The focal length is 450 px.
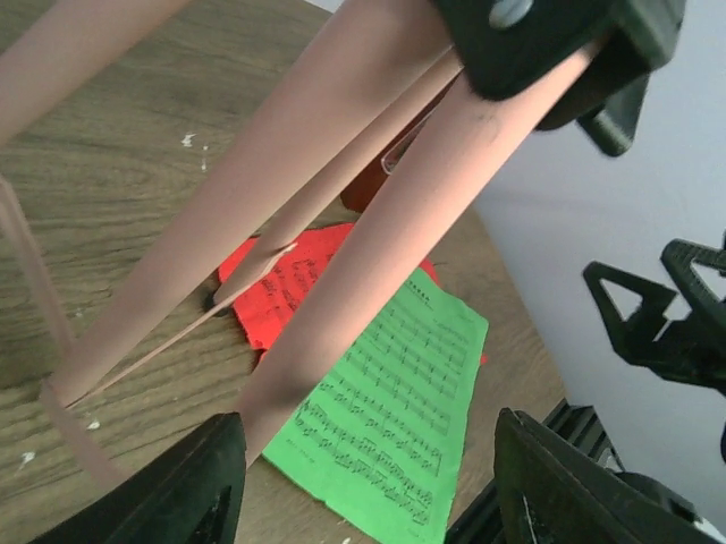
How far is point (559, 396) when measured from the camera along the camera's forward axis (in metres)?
0.671

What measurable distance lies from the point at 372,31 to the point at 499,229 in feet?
2.457

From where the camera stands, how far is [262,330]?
35.5 centimetres

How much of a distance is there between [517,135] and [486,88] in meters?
0.011

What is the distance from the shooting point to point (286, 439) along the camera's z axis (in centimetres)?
32.9

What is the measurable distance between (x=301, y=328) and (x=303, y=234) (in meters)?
0.347

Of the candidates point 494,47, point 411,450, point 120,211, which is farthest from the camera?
point 411,450

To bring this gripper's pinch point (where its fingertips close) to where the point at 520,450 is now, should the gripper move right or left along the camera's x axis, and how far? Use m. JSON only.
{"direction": "right", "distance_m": 0.027}

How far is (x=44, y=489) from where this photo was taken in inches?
9.07

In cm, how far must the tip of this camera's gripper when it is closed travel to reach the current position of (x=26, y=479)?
23.2

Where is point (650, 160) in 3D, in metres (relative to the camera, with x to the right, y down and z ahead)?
(0.412, -0.168, 0.640)

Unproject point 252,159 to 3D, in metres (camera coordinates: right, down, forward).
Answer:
(-0.027, -0.027, 0.103)

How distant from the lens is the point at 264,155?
0.102m

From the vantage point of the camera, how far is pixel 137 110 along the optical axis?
374 mm

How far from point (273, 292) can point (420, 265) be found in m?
0.228

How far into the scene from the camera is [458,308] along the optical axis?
1.823 ft

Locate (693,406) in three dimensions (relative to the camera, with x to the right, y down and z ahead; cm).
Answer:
(47.5, 19.0, 64.0)

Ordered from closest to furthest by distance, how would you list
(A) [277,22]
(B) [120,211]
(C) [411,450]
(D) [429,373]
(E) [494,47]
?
(E) [494,47]
(B) [120,211]
(C) [411,450]
(D) [429,373]
(A) [277,22]

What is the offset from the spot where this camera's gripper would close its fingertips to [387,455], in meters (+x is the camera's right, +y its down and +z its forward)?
(0.017, 0.124, 0.297)

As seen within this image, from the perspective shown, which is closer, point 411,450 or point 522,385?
point 411,450

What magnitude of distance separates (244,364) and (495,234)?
580mm

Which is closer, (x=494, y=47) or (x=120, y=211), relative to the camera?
(x=494, y=47)

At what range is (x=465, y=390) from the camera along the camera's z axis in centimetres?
50.3

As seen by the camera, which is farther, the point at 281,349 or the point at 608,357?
the point at 608,357

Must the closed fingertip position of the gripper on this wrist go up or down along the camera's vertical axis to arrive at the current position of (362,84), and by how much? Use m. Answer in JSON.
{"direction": "up", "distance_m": 0.074}

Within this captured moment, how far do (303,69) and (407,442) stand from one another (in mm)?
384

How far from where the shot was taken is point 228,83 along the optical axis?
468 mm
